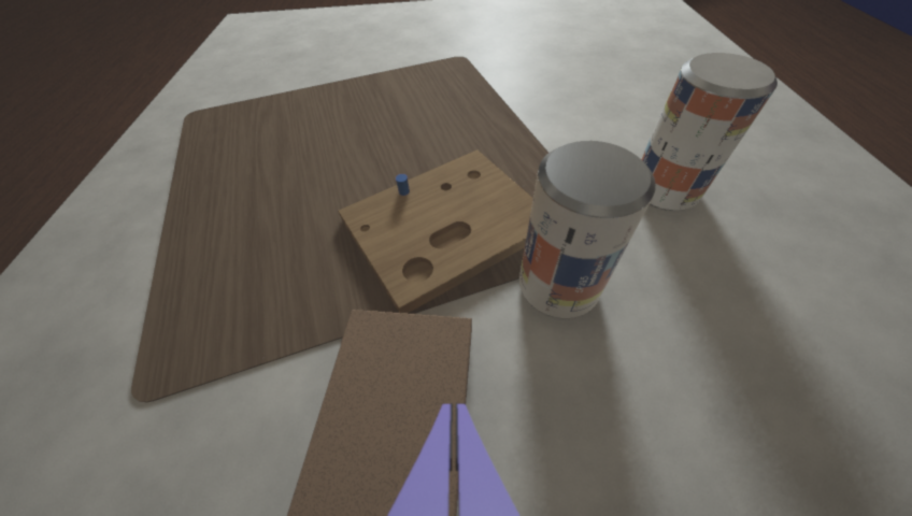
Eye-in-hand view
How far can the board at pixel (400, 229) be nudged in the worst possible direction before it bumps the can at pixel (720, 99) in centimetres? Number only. 9.7
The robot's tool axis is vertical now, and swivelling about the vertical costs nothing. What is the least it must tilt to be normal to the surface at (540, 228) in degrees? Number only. 90
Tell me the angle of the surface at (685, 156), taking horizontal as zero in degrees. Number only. 90
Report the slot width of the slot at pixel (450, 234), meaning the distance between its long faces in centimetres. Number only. 2.2
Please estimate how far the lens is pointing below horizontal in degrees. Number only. 53
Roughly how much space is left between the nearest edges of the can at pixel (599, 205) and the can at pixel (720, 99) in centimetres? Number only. 10.6
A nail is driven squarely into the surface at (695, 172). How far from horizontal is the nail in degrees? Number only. 0
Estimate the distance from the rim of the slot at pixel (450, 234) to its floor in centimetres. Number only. 0.7
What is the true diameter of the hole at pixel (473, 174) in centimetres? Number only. 1.4
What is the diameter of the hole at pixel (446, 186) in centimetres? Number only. 1.2
